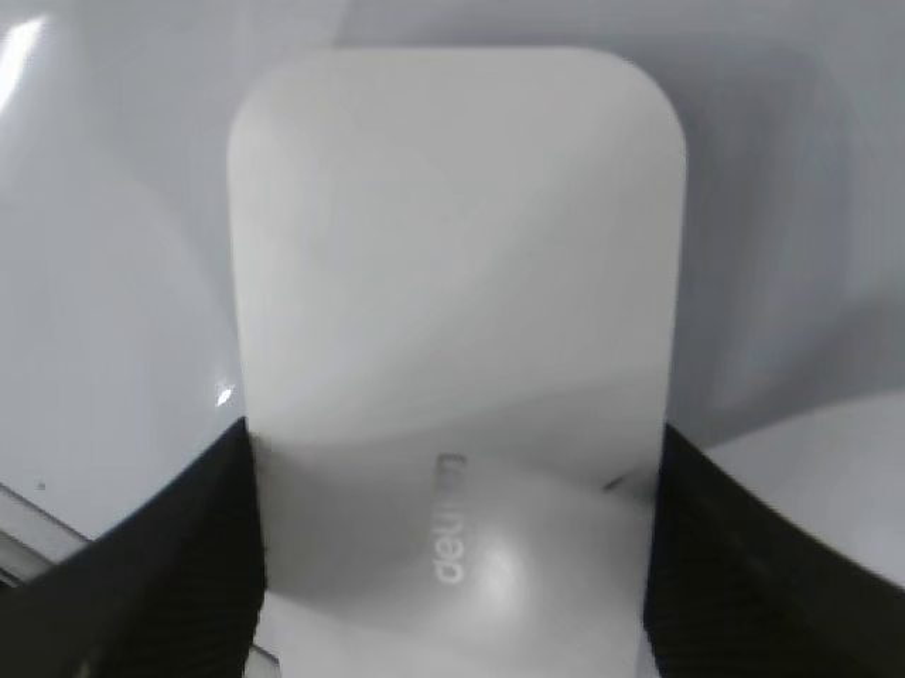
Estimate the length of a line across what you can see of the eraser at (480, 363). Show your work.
Actual size: about 6.2 cm
Opposite edges: (242, 363), (670, 363)
Size in pixels = 670 - 242 = 428 px
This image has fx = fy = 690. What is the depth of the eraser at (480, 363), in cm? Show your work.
Depth = focal length * actual size / size in pixels = 690 * 6.2 / 428 = 10.0 cm
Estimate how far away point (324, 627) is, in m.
0.115
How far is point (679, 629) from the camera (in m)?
0.093
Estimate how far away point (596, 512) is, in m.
0.106
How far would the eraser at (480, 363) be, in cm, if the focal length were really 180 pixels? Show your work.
Depth = focal length * actual size / size in pixels = 180 * 6.2 / 428 = 2.6 cm
